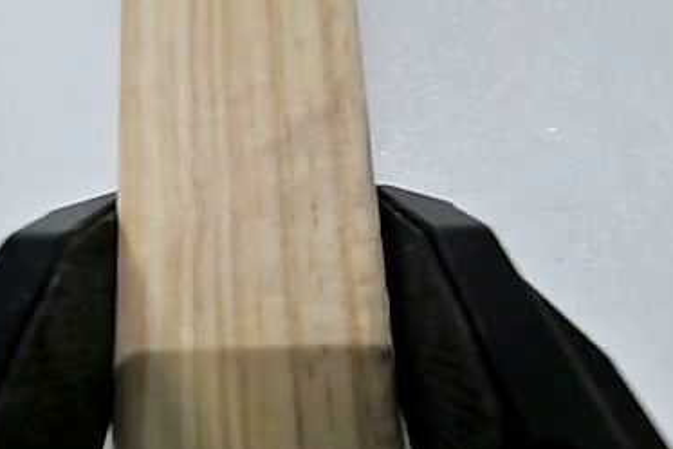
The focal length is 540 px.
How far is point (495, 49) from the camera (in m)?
0.112
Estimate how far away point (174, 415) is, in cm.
7.5
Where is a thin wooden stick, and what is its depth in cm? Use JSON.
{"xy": [255, 419], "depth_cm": 7.4}
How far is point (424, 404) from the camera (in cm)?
7.4
